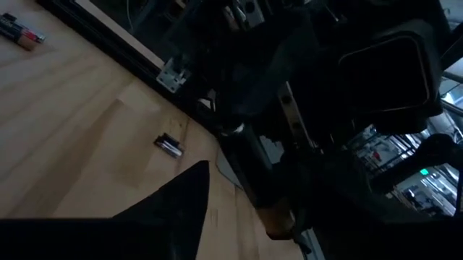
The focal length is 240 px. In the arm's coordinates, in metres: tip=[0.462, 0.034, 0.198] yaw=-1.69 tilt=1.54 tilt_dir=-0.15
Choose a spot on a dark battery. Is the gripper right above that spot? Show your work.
Dark battery: at (13, 29)
Where the gripper would land: (254, 172)
Offset right in the image ~ -0.273 m
Offset up in the image ~ 0.249 m
Image right, in the arm's axes = (cos(yaw), sin(yaw)) = (cos(-1.69), sin(-1.69)) = (-0.119, -0.993)
Image up, in the arm's axes = (-sin(yaw), cos(yaw)) = (0.993, -0.119)
Move = offset right * image right + offset up * image up = -0.273 * (-0.119, -0.993) + 0.249 * (0.993, -0.119) = (0.280, 0.241) m
Target = tip + move = (0.462, 0.034) + (0.280, 0.241) = (0.742, 0.275) m
Distance to move = sqrt(0.280**2 + 0.241**2) = 0.369 m
Lined up (within 0.02 m)? 0.369 >= 0.02, so no
